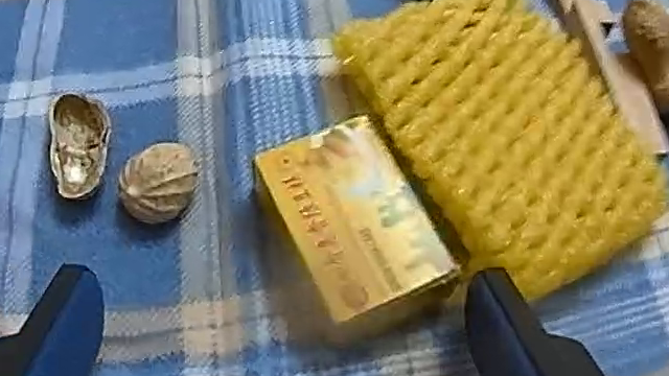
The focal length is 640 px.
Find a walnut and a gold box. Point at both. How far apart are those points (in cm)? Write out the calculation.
Walnut: pixel (159, 184), depth ≈ 13.7 cm
Gold box: pixel (354, 231), depth ≈ 12.1 cm
Difference across the image ≈ 4.1 cm
Depth difference = 13.7 − 12.1 = 1.6 cm
Distance = √(difference across the image² + depth difference²) = √(4.1² + 1.6²) = 4.4 cm
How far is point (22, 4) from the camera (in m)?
0.18
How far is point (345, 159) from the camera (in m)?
0.13
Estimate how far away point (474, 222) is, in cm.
12.0
